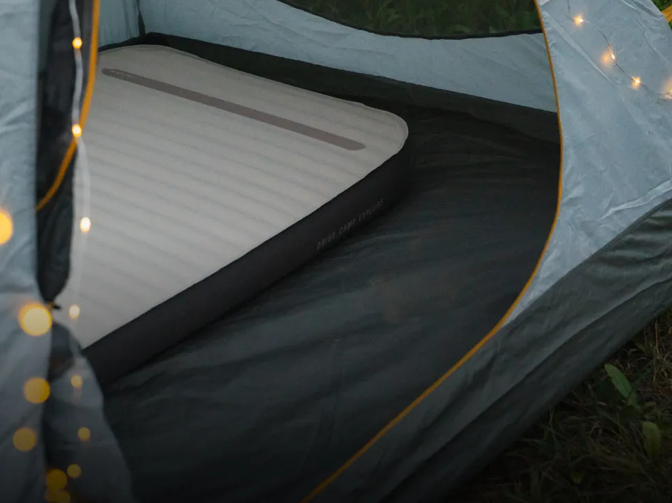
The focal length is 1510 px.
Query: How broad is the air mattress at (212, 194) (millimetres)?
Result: Probably around 682 mm.
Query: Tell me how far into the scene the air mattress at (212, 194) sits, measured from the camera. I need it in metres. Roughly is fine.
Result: 2.88 m or so.
